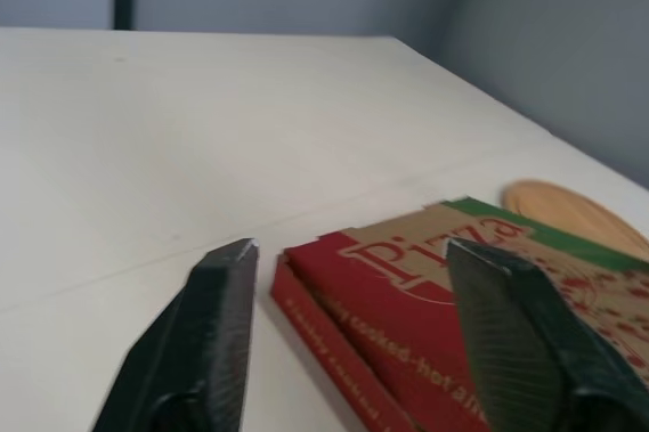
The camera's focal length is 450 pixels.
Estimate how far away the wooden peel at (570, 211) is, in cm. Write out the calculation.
Real size ≈ 18.0 cm
Opposite edges: (506, 188), (648, 240)
Size in pixels = √((648 − 506)² + (240 − 188)²) = 151 px
Depth = focal length × real size ÷ size in pixels = 450 × 18.0 ÷ 151 = 53.6 cm
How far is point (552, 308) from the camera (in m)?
0.07
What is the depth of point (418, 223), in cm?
33.3
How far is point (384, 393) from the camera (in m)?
0.23
